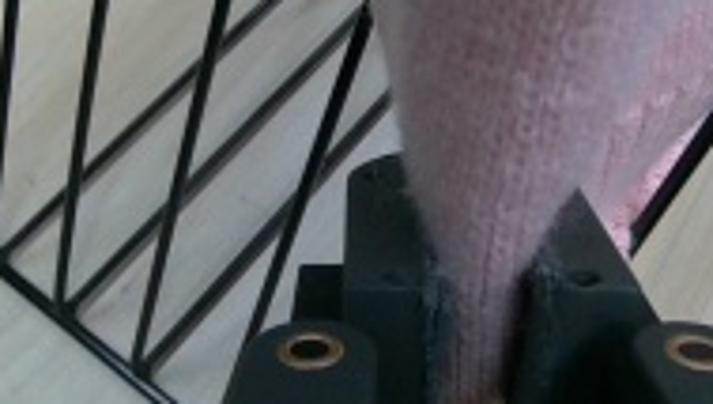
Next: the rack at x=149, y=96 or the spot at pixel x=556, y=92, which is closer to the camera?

The spot at pixel x=556, y=92

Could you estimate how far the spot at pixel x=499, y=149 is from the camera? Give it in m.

0.08 m

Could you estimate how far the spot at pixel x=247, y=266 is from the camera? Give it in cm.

27 cm

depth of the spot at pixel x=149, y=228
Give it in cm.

28 cm

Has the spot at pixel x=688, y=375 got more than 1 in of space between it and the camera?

Yep

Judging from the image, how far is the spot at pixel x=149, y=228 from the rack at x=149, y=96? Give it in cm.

6 cm

